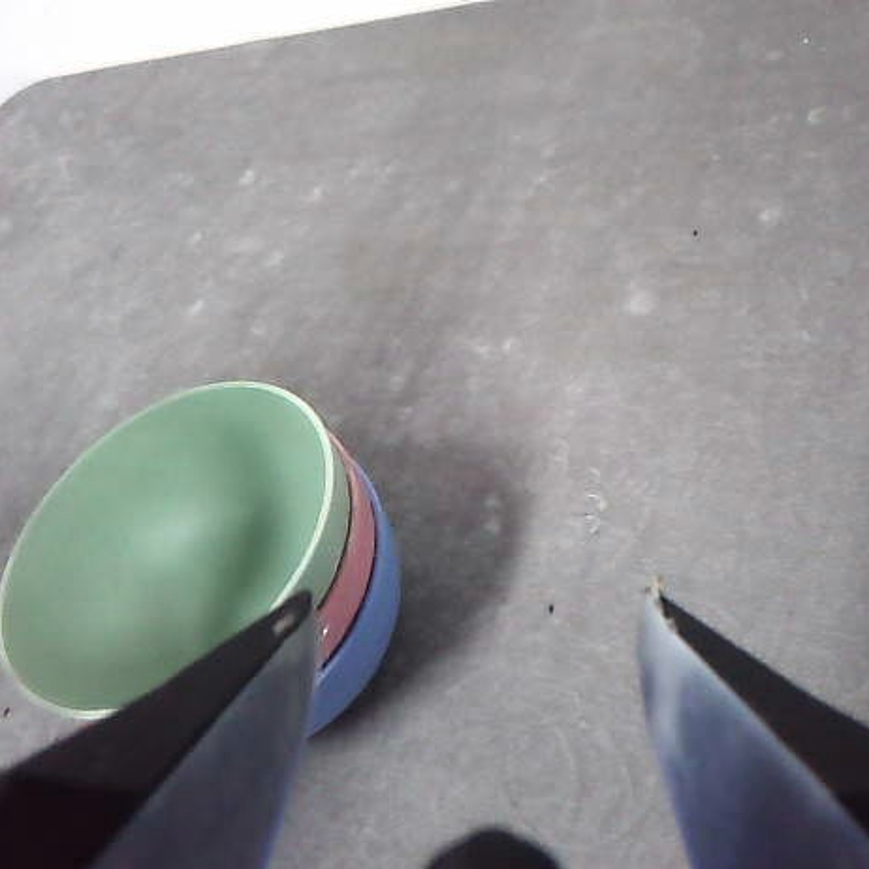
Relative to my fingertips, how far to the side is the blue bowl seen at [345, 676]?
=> Probably 2.1 in to the left.
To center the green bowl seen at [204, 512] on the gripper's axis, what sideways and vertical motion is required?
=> The gripper should go 5.4 in to the left and 4.4 in down.
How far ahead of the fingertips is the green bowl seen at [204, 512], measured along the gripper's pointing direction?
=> Approx. 10.7 in.
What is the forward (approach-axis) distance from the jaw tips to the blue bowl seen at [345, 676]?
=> Around 6.7 in to go.
